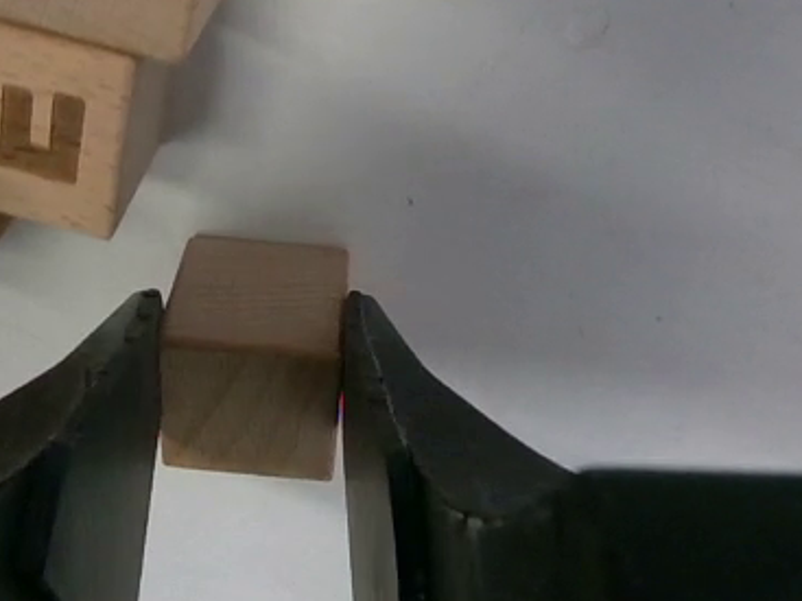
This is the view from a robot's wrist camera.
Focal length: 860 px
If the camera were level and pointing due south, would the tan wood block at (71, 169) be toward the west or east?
east

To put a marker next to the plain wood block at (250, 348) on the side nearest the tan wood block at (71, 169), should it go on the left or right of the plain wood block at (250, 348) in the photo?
left

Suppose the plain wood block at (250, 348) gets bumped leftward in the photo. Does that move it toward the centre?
no

